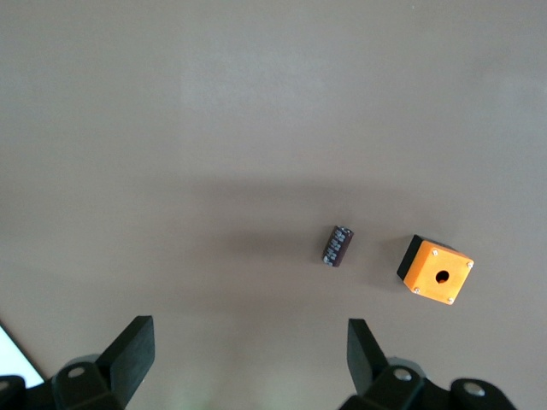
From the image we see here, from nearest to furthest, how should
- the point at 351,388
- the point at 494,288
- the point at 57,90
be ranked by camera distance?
the point at 57,90 < the point at 494,288 < the point at 351,388

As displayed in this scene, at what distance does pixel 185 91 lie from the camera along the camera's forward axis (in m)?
0.487

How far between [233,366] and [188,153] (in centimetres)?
39.1

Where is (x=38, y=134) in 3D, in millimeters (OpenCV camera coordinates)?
(-360, -109, 498)

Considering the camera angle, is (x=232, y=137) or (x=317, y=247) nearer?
(x=232, y=137)

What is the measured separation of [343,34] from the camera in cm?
47.1

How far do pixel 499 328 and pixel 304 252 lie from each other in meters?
0.387

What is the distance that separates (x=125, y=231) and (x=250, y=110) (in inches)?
11.07

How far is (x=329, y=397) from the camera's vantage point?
624mm

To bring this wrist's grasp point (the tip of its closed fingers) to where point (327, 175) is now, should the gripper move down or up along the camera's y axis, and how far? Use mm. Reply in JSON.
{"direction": "up", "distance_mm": 108}

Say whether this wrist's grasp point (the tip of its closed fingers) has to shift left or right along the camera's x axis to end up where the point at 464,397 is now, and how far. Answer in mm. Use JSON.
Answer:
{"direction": "right", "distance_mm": 65}

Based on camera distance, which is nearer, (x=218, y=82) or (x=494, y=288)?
(x=218, y=82)

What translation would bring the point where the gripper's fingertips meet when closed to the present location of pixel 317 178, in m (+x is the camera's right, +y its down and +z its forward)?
(0.077, -0.104, 0.357)

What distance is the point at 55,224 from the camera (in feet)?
1.749

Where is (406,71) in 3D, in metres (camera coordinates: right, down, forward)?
(0.193, -0.199, 0.484)

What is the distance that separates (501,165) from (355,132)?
24.2 centimetres

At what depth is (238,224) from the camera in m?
0.537

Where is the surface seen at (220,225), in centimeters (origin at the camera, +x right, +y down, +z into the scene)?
(-8.9, 3.2, 53.8)

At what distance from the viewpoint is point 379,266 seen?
55.9 cm

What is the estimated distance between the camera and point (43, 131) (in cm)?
49.7

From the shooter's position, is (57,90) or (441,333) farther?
(441,333)

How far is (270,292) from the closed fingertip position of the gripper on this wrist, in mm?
414

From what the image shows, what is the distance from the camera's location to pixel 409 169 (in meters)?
0.520

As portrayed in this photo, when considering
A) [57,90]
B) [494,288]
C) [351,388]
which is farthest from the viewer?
[351,388]

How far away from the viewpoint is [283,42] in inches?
18.61

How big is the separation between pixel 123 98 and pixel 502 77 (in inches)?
22.29

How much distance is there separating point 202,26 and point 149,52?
84 millimetres
